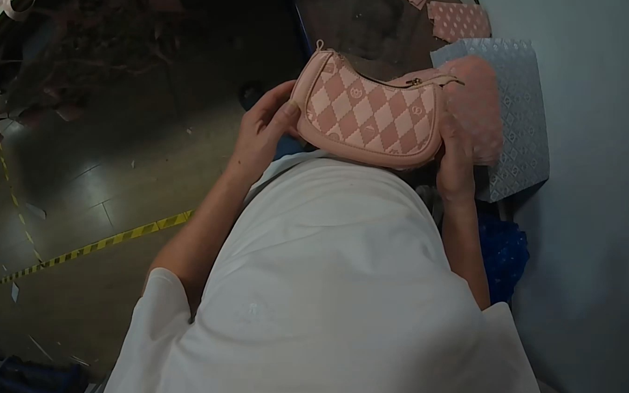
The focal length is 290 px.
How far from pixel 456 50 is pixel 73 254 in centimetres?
226.3

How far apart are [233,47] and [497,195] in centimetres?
120.1

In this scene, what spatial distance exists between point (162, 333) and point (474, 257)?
39.1 centimetres

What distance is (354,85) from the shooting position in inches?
12.91

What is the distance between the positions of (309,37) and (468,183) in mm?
592

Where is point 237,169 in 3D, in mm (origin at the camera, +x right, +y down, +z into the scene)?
(-96, -35, 350)

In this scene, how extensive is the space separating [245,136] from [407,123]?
8.03 inches

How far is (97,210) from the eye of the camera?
52.60 inches

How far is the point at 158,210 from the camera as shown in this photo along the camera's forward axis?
1.350 m

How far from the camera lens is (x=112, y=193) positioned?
1293 millimetres

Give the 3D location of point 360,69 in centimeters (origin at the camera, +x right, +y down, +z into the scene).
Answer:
(12.9, -34.8, 72.2)

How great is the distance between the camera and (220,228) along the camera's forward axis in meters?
0.348

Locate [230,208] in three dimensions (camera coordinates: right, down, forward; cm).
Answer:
(-10.9, 1.6, 35.8)

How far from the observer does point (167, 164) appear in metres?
1.253

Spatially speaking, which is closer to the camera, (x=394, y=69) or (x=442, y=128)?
(x=442, y=128)

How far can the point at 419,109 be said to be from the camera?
0.331m

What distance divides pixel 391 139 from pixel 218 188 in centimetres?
22.8

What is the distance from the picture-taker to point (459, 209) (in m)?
0.349

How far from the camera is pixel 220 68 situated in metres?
1.157
